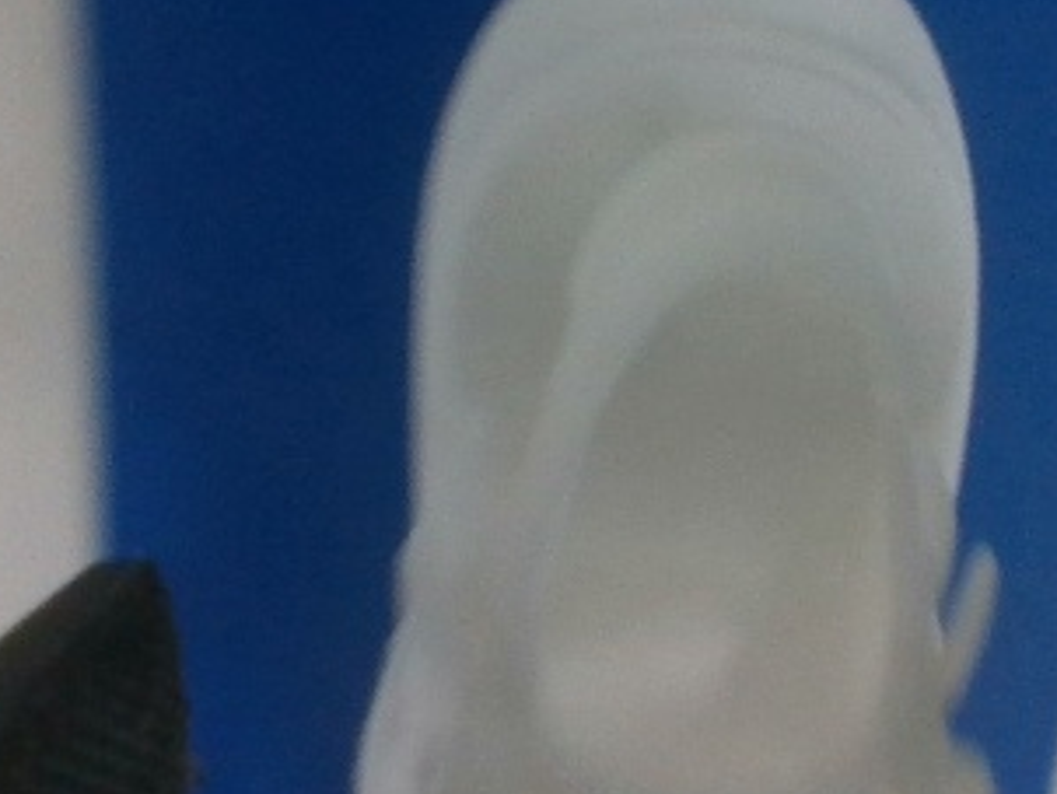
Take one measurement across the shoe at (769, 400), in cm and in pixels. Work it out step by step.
Real span ≈ 5.1 cm
Opposite edges: (414, 400), (967, 400)
Span in the image = 967 - 414 = 553 px
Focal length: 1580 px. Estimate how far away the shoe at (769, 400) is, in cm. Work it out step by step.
Depth = focal length * real span / span in the image = 1580 * 5.1 / 553 = 14.6 cm
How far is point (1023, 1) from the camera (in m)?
0.138
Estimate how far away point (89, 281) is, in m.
0.145
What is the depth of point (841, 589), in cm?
15.1
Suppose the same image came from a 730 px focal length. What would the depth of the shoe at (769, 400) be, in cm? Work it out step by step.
Depth = focal length * real span / span in the image = 730 * 5.1 / 553 = 6.7 cm
